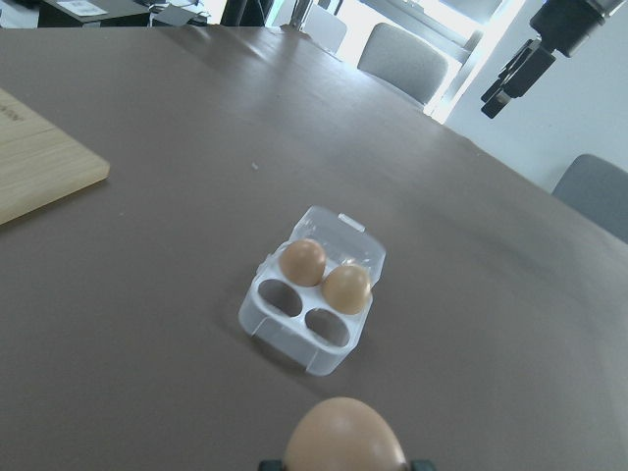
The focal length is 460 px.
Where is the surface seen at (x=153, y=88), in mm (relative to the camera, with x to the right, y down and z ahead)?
(-223, -207, 633)

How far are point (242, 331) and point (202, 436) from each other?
9.8cm

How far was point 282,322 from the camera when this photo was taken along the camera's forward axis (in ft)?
1.168

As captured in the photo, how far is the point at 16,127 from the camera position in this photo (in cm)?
41.4

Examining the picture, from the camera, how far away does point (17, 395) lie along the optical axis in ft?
0.865

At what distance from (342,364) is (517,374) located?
0.766ft

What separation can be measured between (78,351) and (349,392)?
0.209 meters

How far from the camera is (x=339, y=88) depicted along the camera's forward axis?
3.436ft

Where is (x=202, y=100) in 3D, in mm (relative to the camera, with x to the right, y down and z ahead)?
(-166, -204, 676)

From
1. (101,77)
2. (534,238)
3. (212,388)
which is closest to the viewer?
(212,388)

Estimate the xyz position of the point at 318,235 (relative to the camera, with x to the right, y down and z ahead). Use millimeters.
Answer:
(5, -4, 538)

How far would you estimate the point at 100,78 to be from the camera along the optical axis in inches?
23.06

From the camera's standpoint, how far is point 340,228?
53.6cm

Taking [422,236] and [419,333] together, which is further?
[422,236]

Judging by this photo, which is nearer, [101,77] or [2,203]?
[2,203]

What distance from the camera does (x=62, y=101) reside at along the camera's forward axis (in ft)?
1.672

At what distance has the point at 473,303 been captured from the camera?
58.6cm

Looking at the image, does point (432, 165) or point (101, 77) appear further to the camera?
point (432, 165)

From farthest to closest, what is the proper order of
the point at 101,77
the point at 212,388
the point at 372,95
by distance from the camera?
the point at 372,95, the point at 101,77, the point at 212,388

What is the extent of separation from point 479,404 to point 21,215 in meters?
0.438

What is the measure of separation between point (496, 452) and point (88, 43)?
0.712 metres

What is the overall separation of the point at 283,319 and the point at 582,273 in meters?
0.728

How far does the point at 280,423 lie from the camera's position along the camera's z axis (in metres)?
0.328
